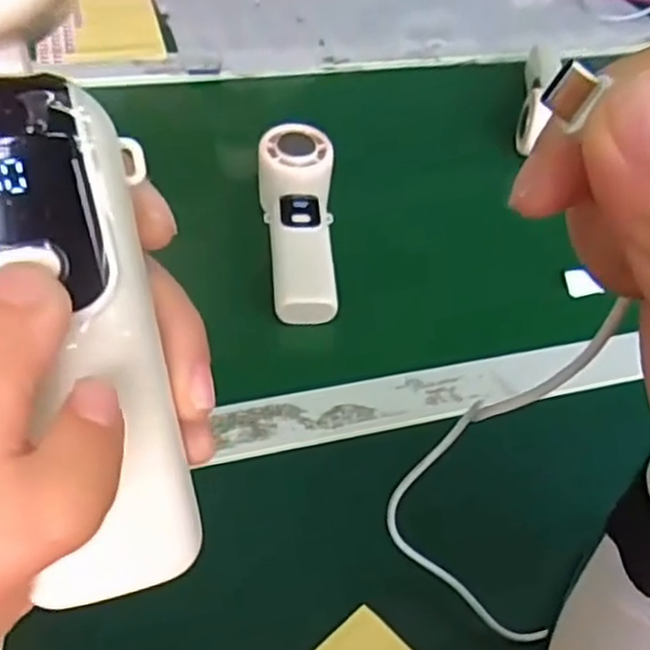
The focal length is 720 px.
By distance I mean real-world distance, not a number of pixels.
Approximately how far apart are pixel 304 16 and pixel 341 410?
1.784ft

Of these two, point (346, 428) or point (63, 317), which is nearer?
point (63, 317)

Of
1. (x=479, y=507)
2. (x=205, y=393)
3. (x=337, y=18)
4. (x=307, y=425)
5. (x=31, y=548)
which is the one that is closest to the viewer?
(x=31, y=548)

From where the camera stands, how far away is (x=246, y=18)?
800 mm

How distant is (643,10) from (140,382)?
928 mm

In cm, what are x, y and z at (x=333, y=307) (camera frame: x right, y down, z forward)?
(0.6, -1.0, 50.0)

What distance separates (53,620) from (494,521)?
269mm

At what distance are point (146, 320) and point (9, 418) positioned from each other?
4.2 cm

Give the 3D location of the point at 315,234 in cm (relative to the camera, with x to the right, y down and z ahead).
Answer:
(-0.6, -6.3, 53.1)

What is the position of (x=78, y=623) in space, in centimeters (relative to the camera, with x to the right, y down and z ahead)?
(-15.1, 18.4, 42.8)

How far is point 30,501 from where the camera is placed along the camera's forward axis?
10.9cm

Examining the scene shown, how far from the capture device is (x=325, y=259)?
524 millimetres

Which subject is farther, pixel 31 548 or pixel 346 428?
pixel 346 428

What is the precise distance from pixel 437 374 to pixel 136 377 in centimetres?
34.9

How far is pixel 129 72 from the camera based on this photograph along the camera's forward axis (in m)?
0.72

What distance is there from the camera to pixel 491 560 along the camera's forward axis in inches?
13.89

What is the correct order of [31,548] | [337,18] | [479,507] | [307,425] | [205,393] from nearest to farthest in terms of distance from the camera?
1. [31,548]
2. [205,393]
3. [479,507]
4. [307,425]
5. [337,18]

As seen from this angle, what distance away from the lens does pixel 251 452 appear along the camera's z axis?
0.43m

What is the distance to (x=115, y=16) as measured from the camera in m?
0.81

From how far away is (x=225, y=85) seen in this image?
0.74 m

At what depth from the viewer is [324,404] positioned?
0.46m

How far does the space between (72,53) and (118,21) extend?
79 millimetres
